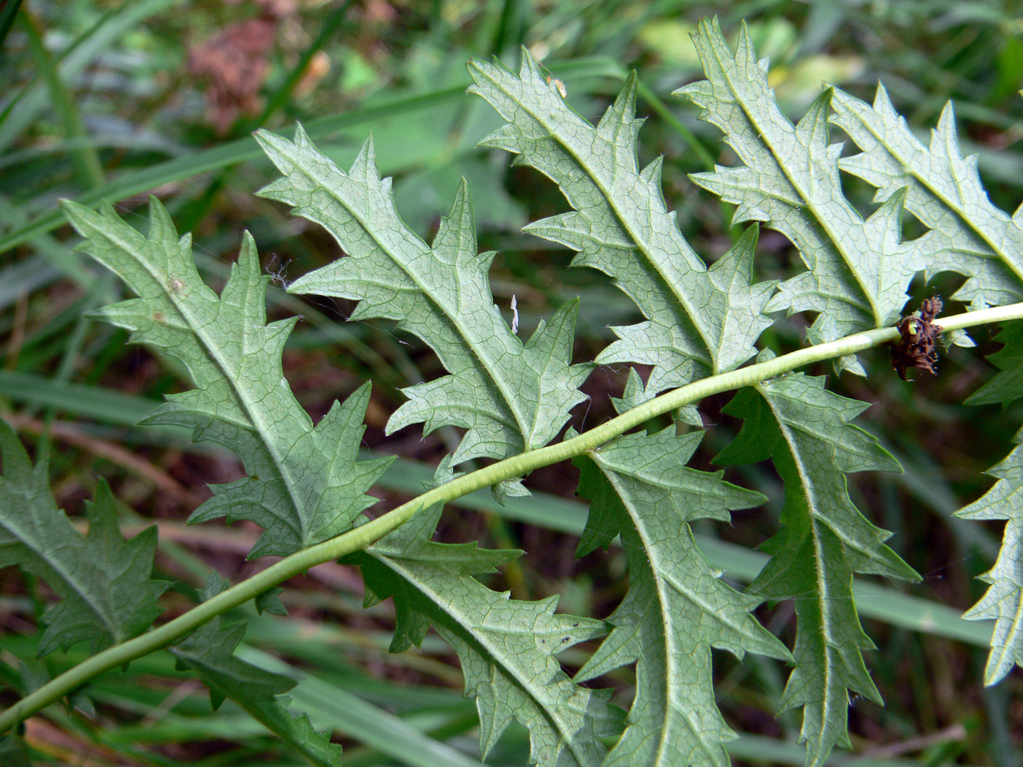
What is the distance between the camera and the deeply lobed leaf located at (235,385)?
~4.4 cm

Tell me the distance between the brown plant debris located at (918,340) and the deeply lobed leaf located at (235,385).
~3.8 cm

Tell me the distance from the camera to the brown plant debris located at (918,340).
~4.7 cm

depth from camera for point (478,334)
~4.6 cm

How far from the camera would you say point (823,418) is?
~4.6 cm

